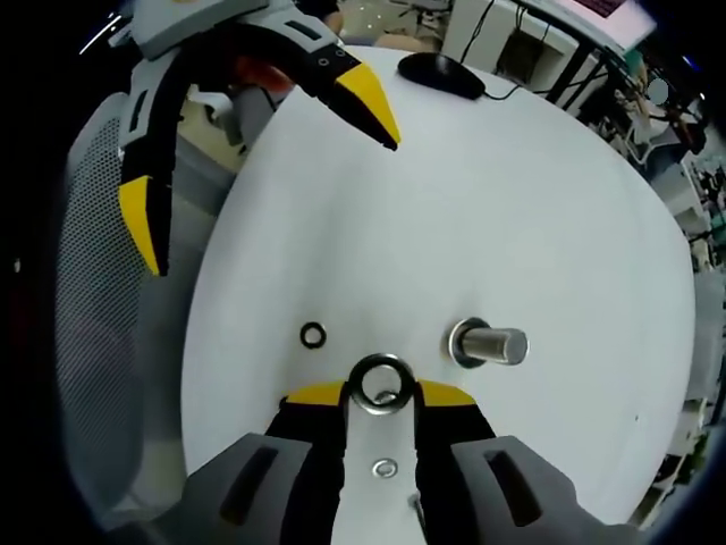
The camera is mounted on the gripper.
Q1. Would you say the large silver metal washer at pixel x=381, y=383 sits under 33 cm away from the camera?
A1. yes

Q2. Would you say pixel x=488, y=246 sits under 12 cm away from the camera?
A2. no

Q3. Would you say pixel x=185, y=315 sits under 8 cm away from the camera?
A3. no

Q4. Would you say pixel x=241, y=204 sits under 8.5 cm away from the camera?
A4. no

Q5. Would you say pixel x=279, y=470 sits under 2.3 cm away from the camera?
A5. no

